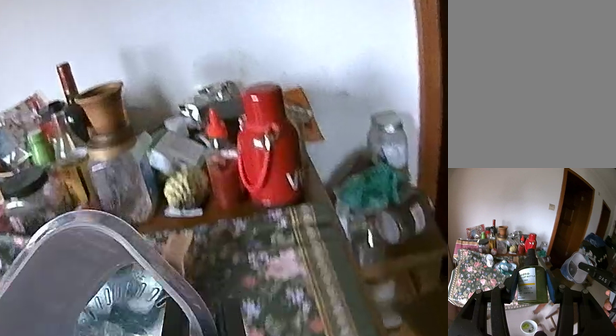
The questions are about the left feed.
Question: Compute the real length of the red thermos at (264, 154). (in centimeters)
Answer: 19.4 centimeters

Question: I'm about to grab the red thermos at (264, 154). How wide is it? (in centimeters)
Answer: 9.9 centimeters

